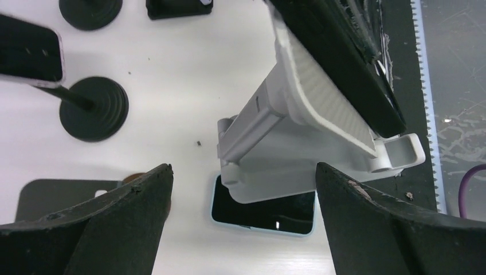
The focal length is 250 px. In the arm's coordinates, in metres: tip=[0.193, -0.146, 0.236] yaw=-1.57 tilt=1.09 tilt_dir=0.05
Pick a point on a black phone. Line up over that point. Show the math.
Black phone: at (282, 215)
Spot straight below the gripper: (244, 169)
Offset right in the picture: about 0.030 m
Offset up in the picture: about -0.048 m
Picture right, in the arm's axes = (cos(yaw), sin(yaw)) = (cos(-1.57), sin(-1.57)) = (0.001, -1.000)
Picture up, in the arm's axes = (-sin(yaw), cos(yaw)) = (1.000, 0.001)
Move = offset right * picture right + offset up * picture up = 0.030 * (0.001, -1.000) + (-0.048) * (1.000, 0.001) = (-0.048, -0.030) m
New position = tip + move = (0.193, -0.146) + (-0.048, -0.030) = (0.145, -0.176) m
Distance to move = sqrt((-0.048)^2 + (-0.030)^2) = 0.057 m
Lined up before moving (within 0.02 m)? 0.057 >= 0.02, so no
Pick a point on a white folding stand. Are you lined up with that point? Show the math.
White folding stand: at (272, 151)
Spot straight below the gripper: (244, 169)
Offset right in the picture: about 0.017 m
Offset up in the picture: about 0.012 m
Picture right, in the arm's axes = (cos(yaw), sin(yaw)) = (cos(-1.57), sin(-1.57)) = (0.001, -1.000)
Picture up, in the arm's axes = (-sin(yaw), cos(yaw)) = (1.000, 0.001)
Move = offset right * picture right + offset up * picture up = 0.017 * (0.001, -1.000) + 0.012 * (1.000, 0.001) = (0.012, -0.017) m
New position = tip + move = (0.193, -0.146) + (0.012, -0.017) = (0.205, -0.163) m
Distance to move = sqrt(0.012^2 + (-0.017)^2) = 0.021 m
Lined up (within 0.02 m)? 0.021 >= 0.02, so no
